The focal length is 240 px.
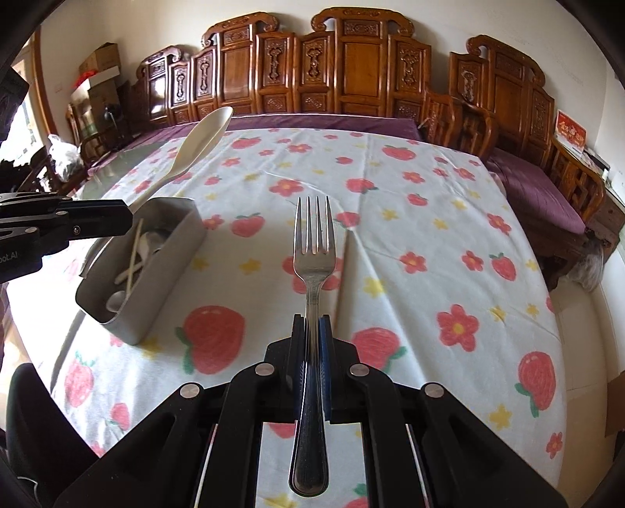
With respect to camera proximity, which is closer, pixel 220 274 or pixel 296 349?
pixel 296 349

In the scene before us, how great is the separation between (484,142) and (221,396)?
2.768 ft

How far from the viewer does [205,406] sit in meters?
0.064

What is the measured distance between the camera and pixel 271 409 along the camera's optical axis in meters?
0.066

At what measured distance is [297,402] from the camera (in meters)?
0.069

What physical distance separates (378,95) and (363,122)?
0.223 meters

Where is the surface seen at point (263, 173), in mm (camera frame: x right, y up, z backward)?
(-93, 175, -438)

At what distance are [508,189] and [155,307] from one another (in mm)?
953

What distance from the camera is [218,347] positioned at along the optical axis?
8.76 inches

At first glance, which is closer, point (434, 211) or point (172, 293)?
point (172, 293)

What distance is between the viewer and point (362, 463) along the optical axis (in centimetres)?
14.7

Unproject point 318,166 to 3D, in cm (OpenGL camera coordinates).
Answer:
(1.5, 19.0, -44.3)

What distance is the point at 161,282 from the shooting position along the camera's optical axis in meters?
0.248

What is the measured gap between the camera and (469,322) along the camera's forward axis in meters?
0.223

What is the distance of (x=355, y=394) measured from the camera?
0.236 ft

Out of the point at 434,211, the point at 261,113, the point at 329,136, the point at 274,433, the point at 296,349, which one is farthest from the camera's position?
the point at 261,113

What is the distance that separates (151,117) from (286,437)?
2.074 metres

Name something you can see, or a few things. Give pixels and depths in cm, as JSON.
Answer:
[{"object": "carved wooden bench", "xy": [344, 70], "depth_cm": 92.0}, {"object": "table", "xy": [430, 235], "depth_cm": 31.2}, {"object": "metal fork", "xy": [314, 265], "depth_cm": 14.8}]
